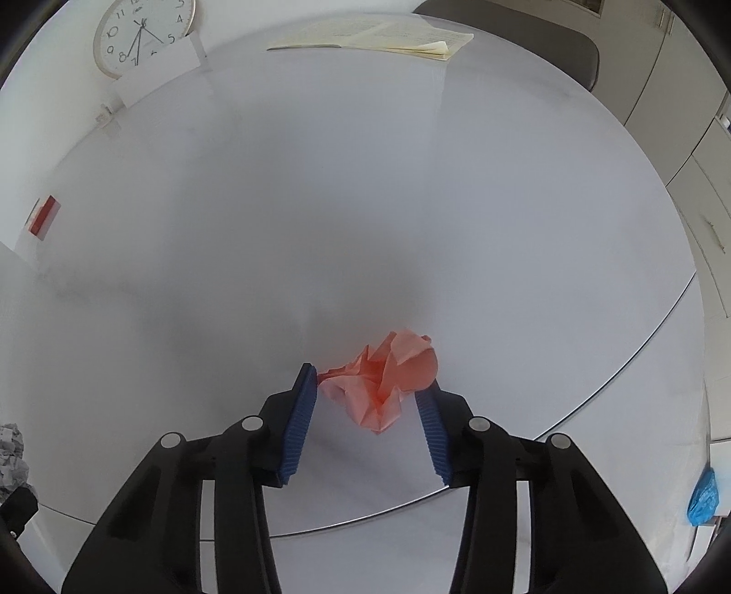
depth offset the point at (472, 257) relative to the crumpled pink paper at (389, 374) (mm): 42
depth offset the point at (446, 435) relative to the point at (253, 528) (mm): 34
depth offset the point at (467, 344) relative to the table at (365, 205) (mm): -33
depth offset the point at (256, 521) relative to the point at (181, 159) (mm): -161
